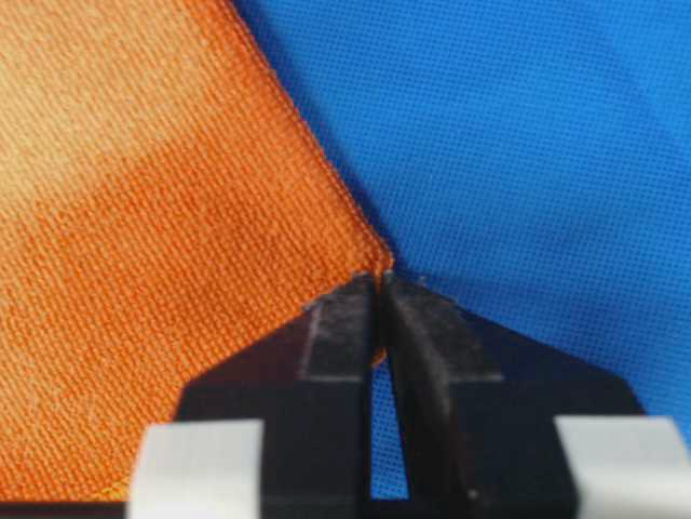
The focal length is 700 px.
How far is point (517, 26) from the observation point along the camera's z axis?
0.545 ft

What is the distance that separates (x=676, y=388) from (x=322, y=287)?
0.08 metres

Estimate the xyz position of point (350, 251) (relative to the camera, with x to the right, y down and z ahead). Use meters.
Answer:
(0.002, -0.004, 0.171)

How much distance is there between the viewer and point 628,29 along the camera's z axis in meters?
0.16

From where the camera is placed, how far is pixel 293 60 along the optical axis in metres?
0.17

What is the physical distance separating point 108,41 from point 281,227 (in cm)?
6.4

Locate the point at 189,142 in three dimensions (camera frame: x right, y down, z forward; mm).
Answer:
(-38, -32, 174)

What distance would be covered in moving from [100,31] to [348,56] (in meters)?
0.06

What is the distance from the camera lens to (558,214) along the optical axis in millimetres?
163

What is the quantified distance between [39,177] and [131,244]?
29 mm

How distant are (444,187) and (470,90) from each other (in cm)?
2.4

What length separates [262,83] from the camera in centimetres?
17.5

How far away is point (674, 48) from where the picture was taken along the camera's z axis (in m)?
0.16

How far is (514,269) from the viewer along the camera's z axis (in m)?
0.16

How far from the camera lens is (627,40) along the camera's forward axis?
16.3 cm

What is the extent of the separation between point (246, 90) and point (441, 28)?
1.95 inches

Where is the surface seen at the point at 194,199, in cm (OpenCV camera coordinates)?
(-3.6, -1.7, 17.3)

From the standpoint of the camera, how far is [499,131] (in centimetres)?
16.5
